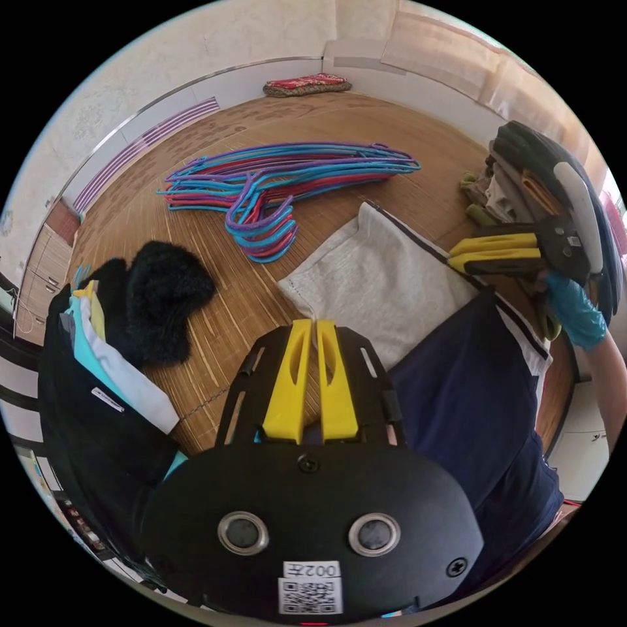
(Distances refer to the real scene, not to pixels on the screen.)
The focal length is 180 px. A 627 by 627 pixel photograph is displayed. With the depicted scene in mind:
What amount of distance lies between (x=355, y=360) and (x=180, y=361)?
21.1cm

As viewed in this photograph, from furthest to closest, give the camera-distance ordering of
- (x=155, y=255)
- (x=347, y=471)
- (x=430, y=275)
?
(x=430, y=275), (x=155, y=255), (x=347, y=471)

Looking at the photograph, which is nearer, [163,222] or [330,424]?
[330,424]

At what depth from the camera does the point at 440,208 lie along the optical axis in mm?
266

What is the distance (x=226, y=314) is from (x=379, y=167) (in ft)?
1.015

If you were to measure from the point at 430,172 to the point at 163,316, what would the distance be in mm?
590

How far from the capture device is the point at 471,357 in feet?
0.543

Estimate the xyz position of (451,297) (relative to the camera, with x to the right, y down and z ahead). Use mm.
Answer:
(177, -29, 204)

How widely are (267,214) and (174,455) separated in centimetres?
34.4

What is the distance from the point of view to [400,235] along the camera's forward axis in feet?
0.736

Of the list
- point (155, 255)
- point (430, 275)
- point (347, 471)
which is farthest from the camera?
point (430, 275)

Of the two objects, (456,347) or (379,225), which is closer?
(456,347)

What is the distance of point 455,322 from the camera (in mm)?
184

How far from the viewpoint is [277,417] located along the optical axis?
65 mm

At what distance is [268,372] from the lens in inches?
3.27

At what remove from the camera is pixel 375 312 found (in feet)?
0.678

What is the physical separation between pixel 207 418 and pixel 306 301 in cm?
17.8

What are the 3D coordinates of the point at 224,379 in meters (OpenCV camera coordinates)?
(-0.103, 0.067, 0.184)

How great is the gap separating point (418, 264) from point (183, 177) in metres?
0.427

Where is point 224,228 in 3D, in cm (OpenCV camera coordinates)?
(-14.9, -14.6, 25.5)

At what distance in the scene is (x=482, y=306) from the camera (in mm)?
184

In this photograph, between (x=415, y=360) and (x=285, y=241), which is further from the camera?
(x=285, y=241)

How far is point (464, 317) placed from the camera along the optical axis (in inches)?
7.27
